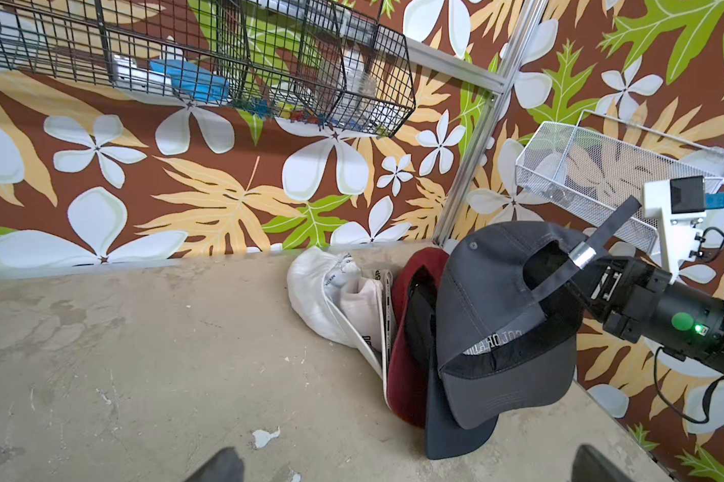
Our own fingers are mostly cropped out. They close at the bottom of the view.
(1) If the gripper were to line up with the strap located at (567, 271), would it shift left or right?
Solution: Right.
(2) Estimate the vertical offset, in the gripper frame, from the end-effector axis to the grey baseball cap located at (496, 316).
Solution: Down: 10.3 centimetres.
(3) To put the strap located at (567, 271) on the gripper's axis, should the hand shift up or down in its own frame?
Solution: Down.
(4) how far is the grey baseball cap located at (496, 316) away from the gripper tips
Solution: 26.5 centimetres.
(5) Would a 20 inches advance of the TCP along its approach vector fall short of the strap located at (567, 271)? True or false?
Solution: False.
